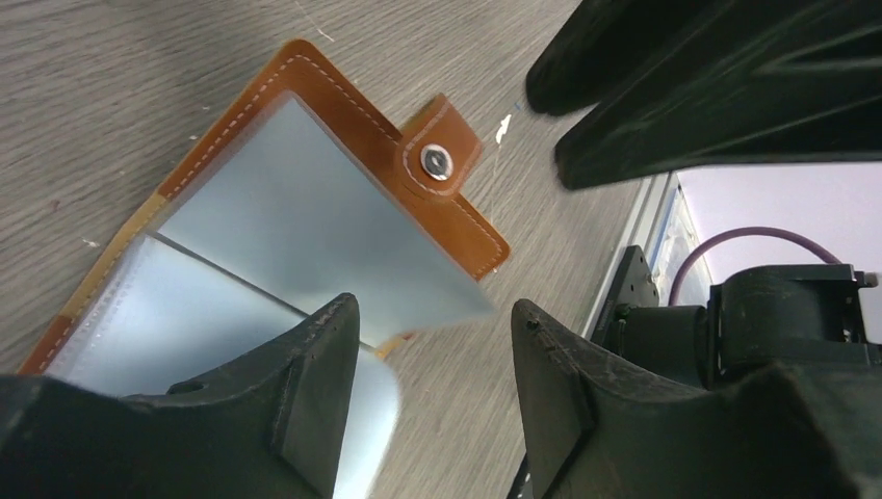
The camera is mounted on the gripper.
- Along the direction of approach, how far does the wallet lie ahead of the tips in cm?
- 1.0cm
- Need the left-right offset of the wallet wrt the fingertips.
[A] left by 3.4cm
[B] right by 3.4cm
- A
